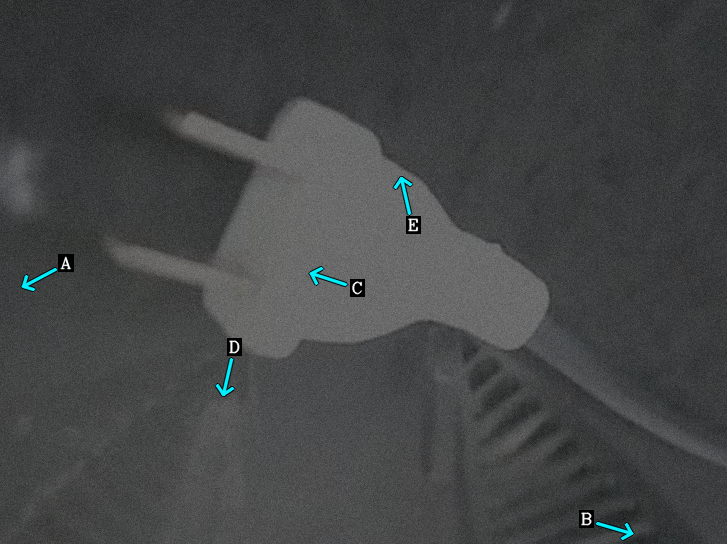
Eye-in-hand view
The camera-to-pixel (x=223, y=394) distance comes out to 11 centimetres.
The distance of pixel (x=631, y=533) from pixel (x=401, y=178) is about 4 centimetres.
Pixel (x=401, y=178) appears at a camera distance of 11 centimetres.
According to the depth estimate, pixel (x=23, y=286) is 10 centimetres from the camera.
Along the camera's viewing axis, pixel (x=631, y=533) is 10 centimetres out.
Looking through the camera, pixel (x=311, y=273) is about 10 centimetres away.
